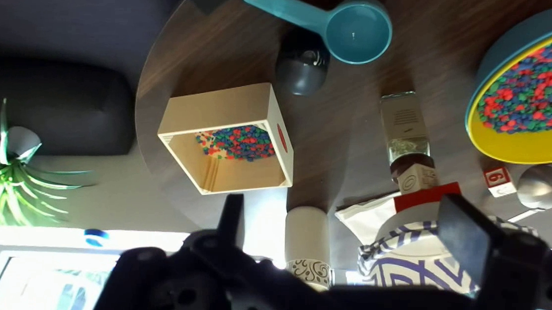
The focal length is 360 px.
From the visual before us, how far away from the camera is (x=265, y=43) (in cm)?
39.0

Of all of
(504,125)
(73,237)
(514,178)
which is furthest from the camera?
(73,237)

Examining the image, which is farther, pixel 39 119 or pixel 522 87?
pixel 39 119

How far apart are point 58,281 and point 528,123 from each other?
1261mm

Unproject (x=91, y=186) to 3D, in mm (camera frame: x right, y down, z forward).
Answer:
(-653, 113, 1283)

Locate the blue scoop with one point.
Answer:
(352,33)

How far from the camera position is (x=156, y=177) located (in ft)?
1.980

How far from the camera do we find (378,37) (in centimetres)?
34.0

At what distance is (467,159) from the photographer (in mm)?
522

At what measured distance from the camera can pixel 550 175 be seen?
487 millimetres

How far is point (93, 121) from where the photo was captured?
47.06 inches

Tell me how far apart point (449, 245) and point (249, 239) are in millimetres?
656

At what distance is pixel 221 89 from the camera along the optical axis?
444 mm

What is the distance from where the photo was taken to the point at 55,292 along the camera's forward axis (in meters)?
1.095

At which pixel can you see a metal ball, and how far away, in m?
[542,186], 0.486 m

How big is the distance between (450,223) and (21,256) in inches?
53.48

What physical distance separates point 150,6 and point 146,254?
111.0 centimetres

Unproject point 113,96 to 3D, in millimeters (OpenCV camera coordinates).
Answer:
(-543, -195, 1212)

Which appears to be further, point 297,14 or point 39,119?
point 39,119

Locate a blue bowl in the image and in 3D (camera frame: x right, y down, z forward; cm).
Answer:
(495,56), at (20.4, -9.2, 33.9)

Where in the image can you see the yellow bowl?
(530,146)

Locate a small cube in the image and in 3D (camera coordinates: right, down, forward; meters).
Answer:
(499, 182), at (0.323, 0.040, 0.525)
